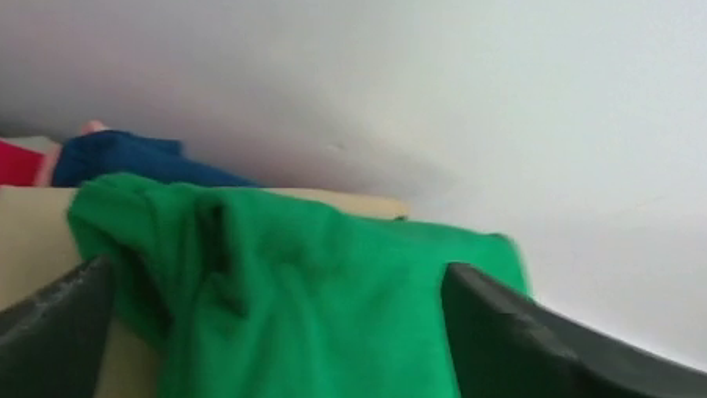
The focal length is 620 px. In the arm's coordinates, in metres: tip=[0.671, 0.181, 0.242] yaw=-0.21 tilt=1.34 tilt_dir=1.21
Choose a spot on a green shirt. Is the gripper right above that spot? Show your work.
Green shirt: pixel (311, 392)
Spot straight below the gripper: (253, 280)
Offset right in the image ~ 0.020 m
Offset up in the image ~ -0.026 m
Image right, in the arm's axes = (cos(yaw), sin(yaw)) = (cos(-0.21), sin(-0.21)) = (0.978, -0.208)
Image up, in the arm's axes = (-sin(yaw), cos(yaw)) = (0.208, 0.978)
Move = offset right * image right + offset up * image up = 0.020 * (0.978, -0.208) + (-0.026) * (0.208, 0.978) = (0.014, -0.030) m
New position = tip + move = (0.671, 0.181) + (0.014, -0.030) = (0.685, 0.151) m
Length of the move = sqrt(0.014**2 + (-0.030)**2) = 0.033 m
Lined up (within 0.02 m)? 0.033 >= 0.02, so no
